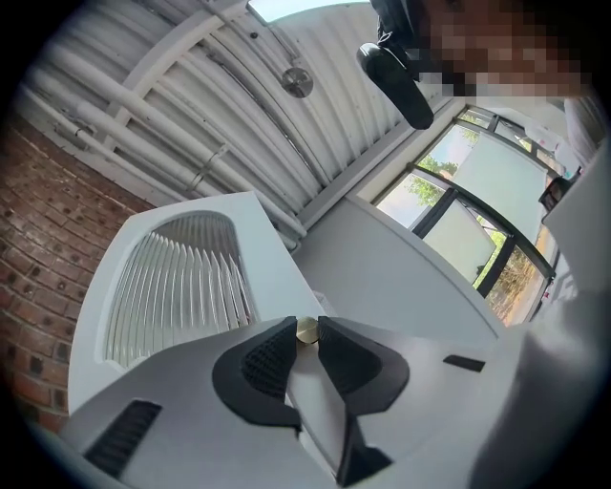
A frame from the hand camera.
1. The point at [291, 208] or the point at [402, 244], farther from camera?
the point at [291, 208]
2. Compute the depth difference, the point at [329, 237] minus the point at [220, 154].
roughly 77 cm
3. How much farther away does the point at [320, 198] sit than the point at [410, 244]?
roughly 56 cm
